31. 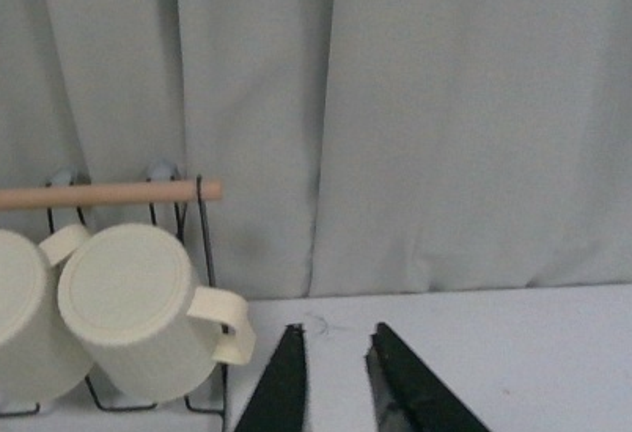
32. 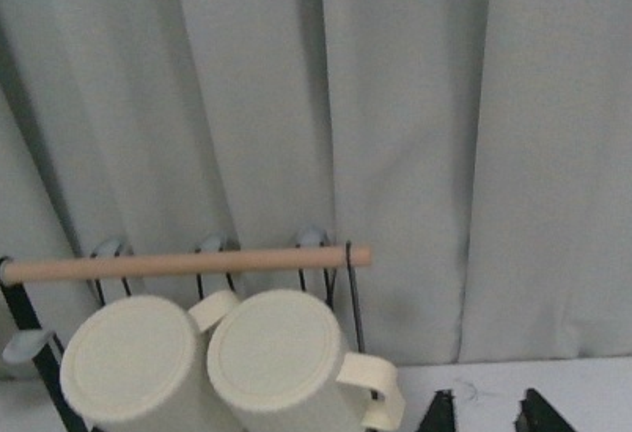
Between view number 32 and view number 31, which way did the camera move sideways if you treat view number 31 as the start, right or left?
left
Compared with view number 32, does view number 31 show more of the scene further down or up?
down
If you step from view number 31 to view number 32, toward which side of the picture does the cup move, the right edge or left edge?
right edge
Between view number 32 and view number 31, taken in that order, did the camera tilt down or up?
down
